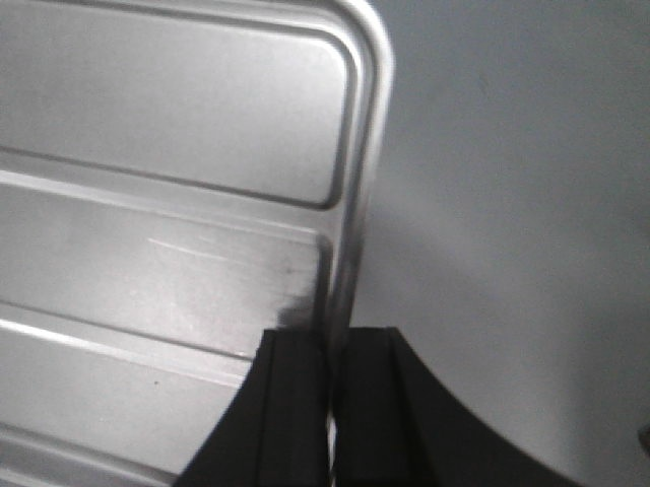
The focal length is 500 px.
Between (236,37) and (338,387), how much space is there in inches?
2.91

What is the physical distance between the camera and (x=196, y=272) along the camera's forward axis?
0.411 feet

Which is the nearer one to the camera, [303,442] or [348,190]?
[303,442]

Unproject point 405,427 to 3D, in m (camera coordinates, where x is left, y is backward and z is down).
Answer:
(-0.013, -0.081, 0.032)

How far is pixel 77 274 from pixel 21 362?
36mm

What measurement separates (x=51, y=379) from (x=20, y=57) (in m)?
0.087

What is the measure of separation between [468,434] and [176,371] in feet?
0.293

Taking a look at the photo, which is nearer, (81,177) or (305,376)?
(305,376)

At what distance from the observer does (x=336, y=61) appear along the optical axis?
102mm

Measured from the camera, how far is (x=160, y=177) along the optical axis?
0.377 ft

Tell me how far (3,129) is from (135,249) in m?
0.042

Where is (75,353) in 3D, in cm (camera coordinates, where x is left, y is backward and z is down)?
(6.9, -13.9, 3.5)

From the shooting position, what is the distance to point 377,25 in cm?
9.6

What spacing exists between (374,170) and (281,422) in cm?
5.5

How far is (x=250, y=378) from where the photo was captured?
0.297 ft

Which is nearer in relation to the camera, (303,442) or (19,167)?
(303,442)

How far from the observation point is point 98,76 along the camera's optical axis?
4.42 inches

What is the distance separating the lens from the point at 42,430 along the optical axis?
0.491ft

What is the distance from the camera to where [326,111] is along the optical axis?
0.344ft

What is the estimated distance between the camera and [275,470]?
68mm

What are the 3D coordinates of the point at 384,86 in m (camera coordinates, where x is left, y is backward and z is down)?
(-0.012, -0.100, -0.028)
